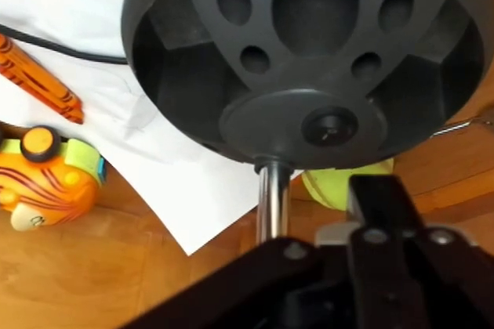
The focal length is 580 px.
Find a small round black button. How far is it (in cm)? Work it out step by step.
Pixel: (329, 126)
Endpoints: (303, 134), (357, 121)
Span in the image = sqrt((357 - 303)**2 + (134 - 121)**2) = 56 px
Real span ~ 2.2 cm
Depth = focal length * real span / span in the image = 580 * 2.2 / 56 = 22.8 cm
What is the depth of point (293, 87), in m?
0.216
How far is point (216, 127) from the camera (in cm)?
26.6
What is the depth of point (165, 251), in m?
0.636
